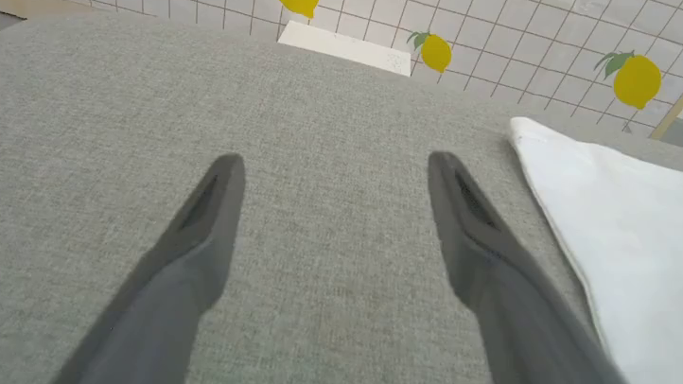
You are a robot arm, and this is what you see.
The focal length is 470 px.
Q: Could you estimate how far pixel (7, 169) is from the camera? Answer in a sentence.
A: I'd say 7.0 inches.
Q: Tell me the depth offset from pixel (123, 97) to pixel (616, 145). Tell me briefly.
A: by 3.0 inches
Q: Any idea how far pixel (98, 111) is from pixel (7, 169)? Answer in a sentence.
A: The distance is about 2.0 inches.
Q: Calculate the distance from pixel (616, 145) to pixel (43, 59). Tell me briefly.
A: Straight line: 13.6 inches.
